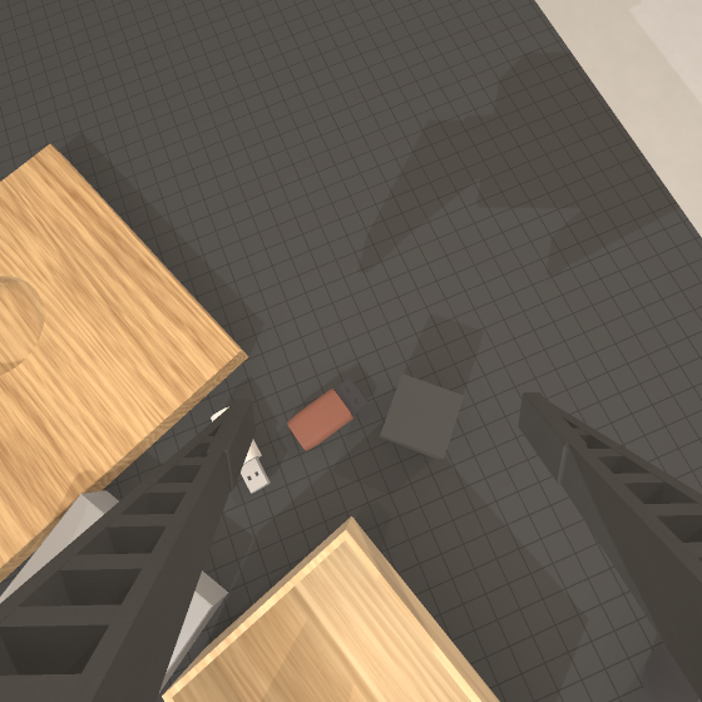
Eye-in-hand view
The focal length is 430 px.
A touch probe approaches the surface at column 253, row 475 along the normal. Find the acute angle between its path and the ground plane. roughly 89°
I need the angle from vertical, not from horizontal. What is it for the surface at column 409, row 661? roughly 90°
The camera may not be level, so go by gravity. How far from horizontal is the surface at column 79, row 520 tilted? roughly 0°
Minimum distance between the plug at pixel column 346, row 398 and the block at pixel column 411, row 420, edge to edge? roughly 10 millimetres
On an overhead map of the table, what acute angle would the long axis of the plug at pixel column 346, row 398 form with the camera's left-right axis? roughly 36°
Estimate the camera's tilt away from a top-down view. roughly 14°
